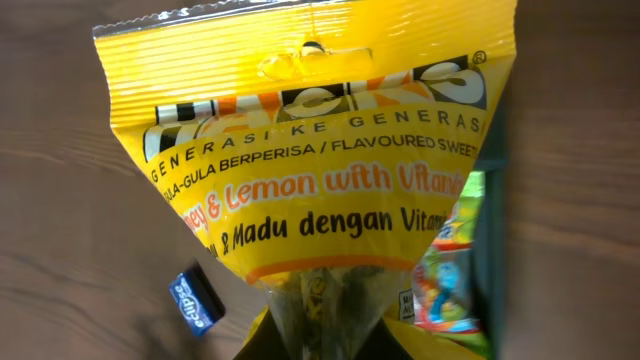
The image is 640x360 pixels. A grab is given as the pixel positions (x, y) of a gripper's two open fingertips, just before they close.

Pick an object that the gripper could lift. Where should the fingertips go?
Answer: [[190, 267], [209, 334]]

